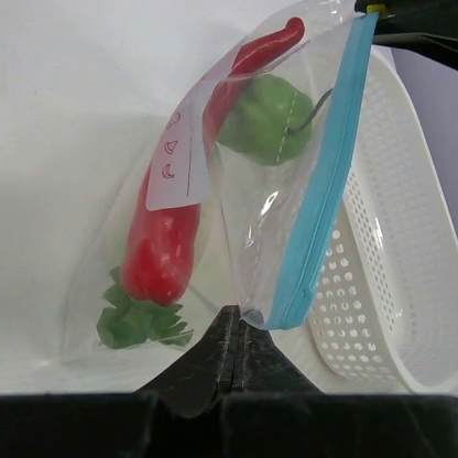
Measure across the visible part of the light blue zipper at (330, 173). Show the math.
Actual size: about 1.1 cm
Endpoints: (315, 169), (345, 178)
Size in pixels = sqrt((345 - 315)^2 + (178 - 169)^2) = 31 px
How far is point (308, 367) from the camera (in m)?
0.380
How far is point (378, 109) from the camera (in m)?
0.523
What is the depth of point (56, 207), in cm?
25.0
